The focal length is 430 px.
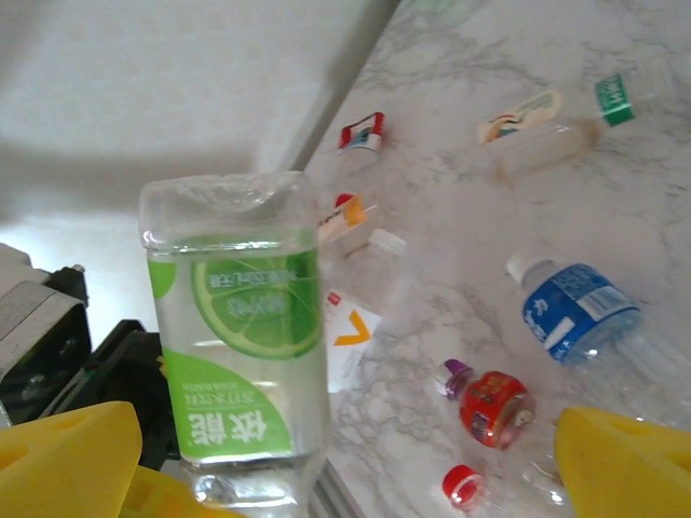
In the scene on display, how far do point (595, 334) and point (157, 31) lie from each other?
69.3 cm

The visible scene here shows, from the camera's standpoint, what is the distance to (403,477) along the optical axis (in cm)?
39.7

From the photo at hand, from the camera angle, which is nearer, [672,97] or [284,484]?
[284,484]

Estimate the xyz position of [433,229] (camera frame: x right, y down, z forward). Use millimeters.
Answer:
(101, -38, 485)

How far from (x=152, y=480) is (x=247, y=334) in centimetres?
8.3

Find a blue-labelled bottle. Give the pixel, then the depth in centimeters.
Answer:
[578, 313], 27.8 centimeters

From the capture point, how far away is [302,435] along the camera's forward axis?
0.152 metres

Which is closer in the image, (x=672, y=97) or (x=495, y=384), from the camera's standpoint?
(x=495, y=384)

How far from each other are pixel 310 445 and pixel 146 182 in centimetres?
66.0

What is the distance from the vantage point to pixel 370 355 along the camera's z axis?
48.3 cm

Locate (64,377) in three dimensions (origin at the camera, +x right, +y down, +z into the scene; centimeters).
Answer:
(-12.4, 5.1, 18.6)

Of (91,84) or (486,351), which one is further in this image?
(91,84)

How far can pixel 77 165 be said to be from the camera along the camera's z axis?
0.637 meters

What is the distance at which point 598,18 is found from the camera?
0.428 meters

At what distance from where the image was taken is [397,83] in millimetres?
647

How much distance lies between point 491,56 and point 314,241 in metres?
0.490

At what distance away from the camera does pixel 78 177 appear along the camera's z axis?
0.643 meters

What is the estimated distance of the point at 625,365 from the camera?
0.303m
